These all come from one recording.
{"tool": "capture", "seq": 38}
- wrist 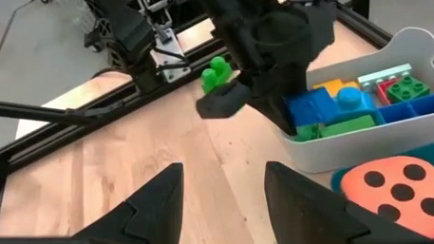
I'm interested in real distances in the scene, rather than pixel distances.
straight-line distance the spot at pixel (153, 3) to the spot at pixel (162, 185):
87.0 inches
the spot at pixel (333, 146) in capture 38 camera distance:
13.7 inches
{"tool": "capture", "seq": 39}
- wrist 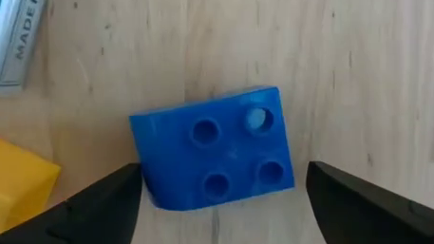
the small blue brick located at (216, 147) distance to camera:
3.5 inches
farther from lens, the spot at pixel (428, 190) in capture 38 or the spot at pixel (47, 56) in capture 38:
the spot at pixel (47, 56) in capture 38
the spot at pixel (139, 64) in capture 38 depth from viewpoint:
21.6 inches
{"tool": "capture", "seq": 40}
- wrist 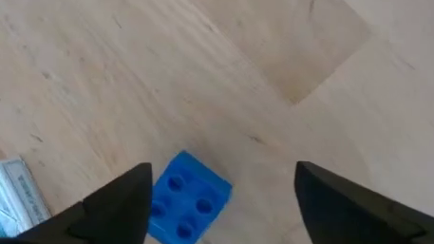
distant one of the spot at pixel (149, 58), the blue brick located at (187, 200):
the spot at pixel (149, 58)
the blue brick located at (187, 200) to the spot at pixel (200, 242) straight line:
1.6 inches
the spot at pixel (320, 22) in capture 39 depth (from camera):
4.2 inches
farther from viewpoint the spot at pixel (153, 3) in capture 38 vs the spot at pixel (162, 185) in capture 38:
the spot at pixel (153, 3) in capture 38
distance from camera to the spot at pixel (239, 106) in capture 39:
3.5 inches
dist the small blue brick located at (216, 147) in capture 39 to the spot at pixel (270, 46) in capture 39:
1.6 inches
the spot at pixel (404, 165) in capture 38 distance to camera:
11.4 inches
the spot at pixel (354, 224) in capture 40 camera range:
2.9 inches
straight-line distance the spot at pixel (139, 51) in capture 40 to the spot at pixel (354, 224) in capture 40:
4.8 inches
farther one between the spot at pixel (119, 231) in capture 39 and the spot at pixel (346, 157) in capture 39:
the spot at pixel (346, 157) in capture 39
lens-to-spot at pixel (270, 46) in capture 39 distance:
4.2 inches
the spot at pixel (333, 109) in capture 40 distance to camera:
5.6 inches
